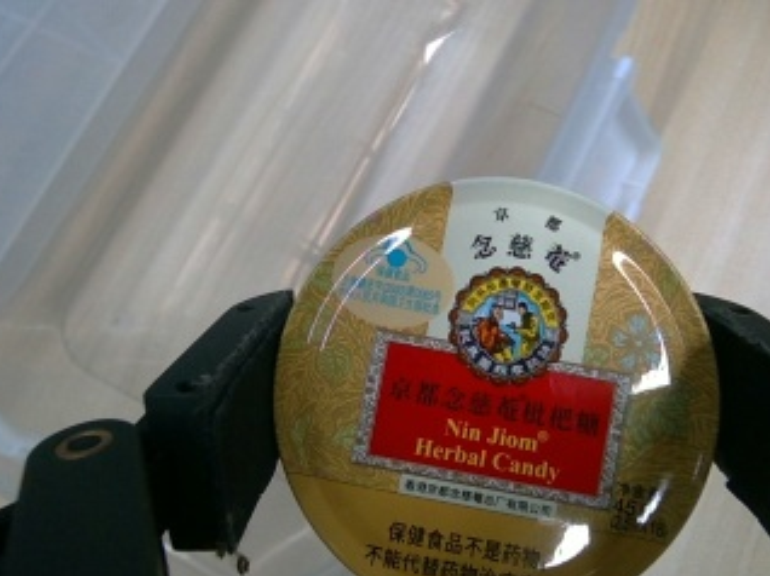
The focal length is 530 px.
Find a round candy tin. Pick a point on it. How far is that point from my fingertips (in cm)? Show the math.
Where the fingertips would meet: at (483, 325), depth: about 11.4 cm
Round candy tin: at (497, 395), depth: about 7.7 cm
Ahead = object depth - fingertip depth = 7.7 - 11.4 = -3.7 cm
Right of the fingertips: about -0.1 cm
Down from the fingertips: about 0.8 cm
Straight-line distance = sqrt(ahead^2 + right^2 + down^2) = sqrt((-3.7)^2 + (-0.1)^2 + 0.8^2) = 3.8 cm
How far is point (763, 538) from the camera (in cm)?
22.6
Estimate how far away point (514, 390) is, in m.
0.08
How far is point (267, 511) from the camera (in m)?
0.23
